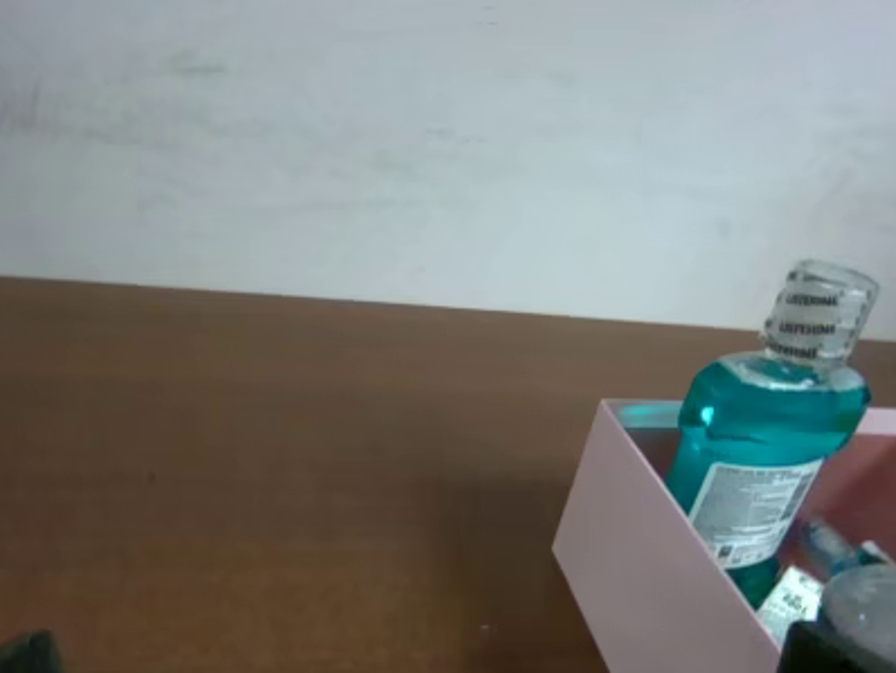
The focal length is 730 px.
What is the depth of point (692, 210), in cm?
63.6
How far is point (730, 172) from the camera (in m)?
0.623
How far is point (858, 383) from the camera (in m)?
0.293
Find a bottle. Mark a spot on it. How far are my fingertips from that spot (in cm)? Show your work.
Where the fingertips would meet: at (420, 665), depth ≈ 9.5 cm
Bottle: at (773, 408), depth ≈ 28.1 cm
Ahead = object depth - fingertip depth = 28.1 - 9.5 = 18.6 cm
Right of the fingertips ≈ 13.4 cm
Down from the fingertips ≈ -3.3 cm
Total distance = sqrt(ahead^2 + right^2 + down^2) = sqrt(18.6^2 + 13.4^2 + (-3.3)^2) = 23.2 cm
